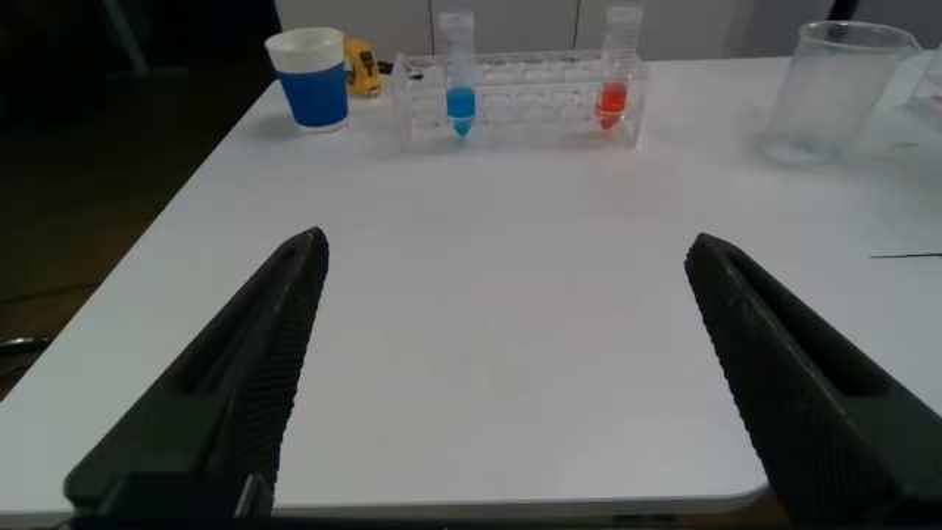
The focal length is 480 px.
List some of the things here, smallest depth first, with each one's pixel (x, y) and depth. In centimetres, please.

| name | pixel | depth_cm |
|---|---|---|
| clear plastic beaker | [838, 74] | 37.7 |
| tube with red liquid | [623, 21] | 40.7 |
| tube with blue liquid | [457, 28] | 41.8 |
| clear test tube rack | [543, 97] | 44.6 |
| blue and white cup | [308, 62] | 46.6 |
| yellow tape measure | [364, 80] | 58.0 |

